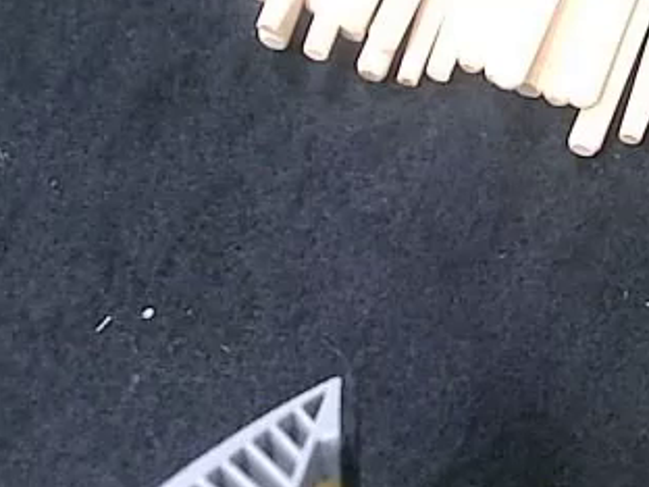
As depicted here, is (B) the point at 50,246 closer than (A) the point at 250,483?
No

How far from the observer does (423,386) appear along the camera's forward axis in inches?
6.01

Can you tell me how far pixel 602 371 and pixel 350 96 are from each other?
0.215ft

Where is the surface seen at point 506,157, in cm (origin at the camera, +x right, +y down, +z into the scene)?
(3.1, -1.5, 16.2)

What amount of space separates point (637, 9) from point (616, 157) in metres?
0.026

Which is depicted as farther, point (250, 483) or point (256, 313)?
point (256, 313)

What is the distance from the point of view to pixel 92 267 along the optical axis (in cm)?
17.0

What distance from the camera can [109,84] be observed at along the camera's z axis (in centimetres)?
18.1

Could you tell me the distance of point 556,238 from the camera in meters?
0.156

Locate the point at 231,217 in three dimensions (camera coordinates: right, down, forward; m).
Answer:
(-0.016, -0.005, 0.168)

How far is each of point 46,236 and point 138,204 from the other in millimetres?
17

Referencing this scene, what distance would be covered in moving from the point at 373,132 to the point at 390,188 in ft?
0.037

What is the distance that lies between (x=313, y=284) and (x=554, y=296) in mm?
41

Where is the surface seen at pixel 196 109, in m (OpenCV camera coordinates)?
(-0.023, -0.025, 0.176)

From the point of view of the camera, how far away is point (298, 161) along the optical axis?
0.555 feet

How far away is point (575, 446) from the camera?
145 millimetres

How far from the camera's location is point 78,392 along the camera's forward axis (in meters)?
0.164

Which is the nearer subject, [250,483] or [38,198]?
[250,483]

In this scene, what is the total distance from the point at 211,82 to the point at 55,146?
0.031 m

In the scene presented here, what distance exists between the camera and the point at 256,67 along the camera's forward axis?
177 millimetres

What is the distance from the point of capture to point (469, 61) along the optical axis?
0.165 m
